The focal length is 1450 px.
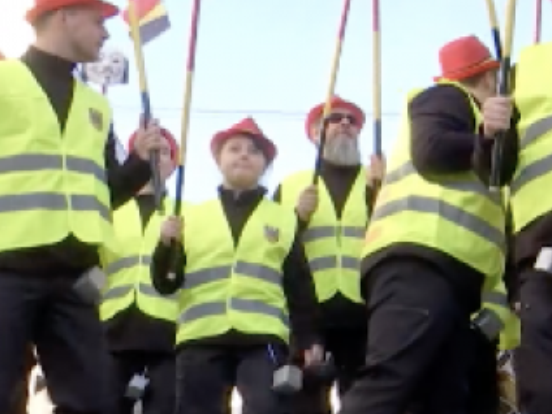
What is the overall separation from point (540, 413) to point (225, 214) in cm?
269

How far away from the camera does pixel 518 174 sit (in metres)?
4.85

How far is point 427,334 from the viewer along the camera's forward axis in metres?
5.00

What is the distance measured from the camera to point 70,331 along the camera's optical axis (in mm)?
5081

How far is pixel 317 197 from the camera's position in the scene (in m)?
7.03

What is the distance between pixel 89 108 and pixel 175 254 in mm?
1082

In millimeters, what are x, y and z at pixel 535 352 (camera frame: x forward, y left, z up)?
(4594, -826, -464)

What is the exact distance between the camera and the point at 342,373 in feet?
24.1

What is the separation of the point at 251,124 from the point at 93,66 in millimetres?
3076

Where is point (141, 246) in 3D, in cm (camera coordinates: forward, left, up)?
(792, 72, -21)

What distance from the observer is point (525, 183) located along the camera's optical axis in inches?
189

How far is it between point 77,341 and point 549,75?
6.09 ft

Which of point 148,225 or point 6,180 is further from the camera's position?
point 148,225

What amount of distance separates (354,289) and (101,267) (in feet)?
7.38

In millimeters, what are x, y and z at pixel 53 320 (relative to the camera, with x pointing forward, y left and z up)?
(5076, 759, -388)

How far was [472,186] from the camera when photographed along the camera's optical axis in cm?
522

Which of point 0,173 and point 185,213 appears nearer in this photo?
point 0,173

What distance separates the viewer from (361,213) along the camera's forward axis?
741 cm

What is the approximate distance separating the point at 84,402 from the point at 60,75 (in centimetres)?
118

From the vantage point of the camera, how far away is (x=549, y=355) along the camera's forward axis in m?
4.55

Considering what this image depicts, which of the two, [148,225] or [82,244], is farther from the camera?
[148,225]
